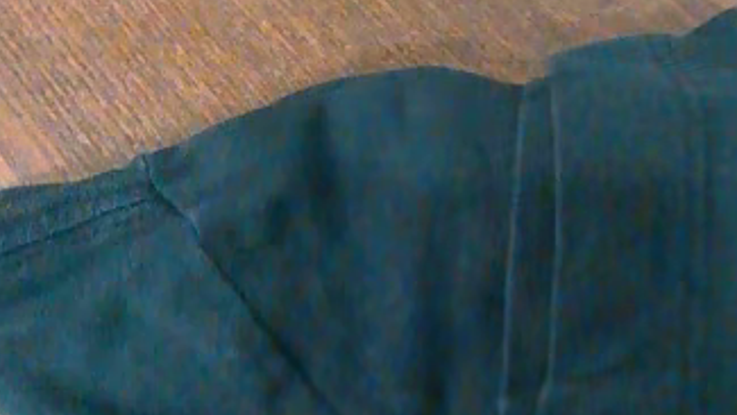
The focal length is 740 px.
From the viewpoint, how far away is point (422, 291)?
0.131m

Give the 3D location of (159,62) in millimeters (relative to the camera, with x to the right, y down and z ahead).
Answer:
(-51, -36, 188)

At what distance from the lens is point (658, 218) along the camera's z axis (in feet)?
0.398

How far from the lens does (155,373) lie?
13.1 centimetres

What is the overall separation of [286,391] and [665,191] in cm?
7.4

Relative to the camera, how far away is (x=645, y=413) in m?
0.114

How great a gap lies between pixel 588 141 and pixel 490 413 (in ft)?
0.166

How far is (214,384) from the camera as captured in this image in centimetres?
13.0

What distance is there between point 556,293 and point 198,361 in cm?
6.4

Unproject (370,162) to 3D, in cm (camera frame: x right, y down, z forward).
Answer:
(0.1, -0.8, 13.8)

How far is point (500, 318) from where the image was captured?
0.417ft

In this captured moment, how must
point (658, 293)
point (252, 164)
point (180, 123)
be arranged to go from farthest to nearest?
point (180, 123), point (252, 164), point (658, 293)

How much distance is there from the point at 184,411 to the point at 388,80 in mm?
72

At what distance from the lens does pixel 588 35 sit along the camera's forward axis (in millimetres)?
180

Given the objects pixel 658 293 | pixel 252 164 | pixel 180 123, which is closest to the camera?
pixel 658 293

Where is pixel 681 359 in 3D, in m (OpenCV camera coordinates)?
(0.051, 0.025, 0.115)

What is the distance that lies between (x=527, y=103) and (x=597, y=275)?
36 mm

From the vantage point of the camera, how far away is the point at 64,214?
0.456ft

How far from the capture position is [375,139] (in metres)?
0.140

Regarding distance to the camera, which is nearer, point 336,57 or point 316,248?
point 316,248

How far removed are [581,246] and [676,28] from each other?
0.277 ft

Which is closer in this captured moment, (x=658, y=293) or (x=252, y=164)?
(x=658, y=293)

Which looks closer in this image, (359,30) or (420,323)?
(420,323)
